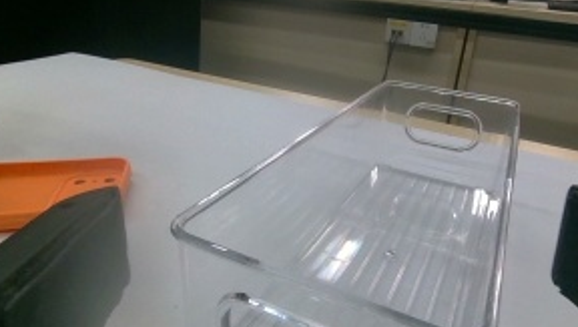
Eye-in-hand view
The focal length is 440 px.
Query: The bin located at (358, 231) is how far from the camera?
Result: about 27.6 centimetres
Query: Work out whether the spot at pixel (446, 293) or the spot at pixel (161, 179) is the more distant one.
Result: the spot at pixel (161, 179)
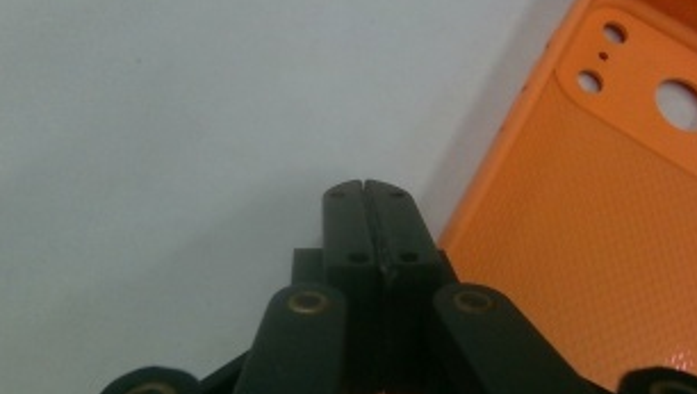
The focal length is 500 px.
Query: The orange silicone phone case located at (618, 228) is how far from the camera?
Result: about 11.8 centimetres
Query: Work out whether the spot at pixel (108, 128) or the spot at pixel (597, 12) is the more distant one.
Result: the spot at pixel (597, 12)
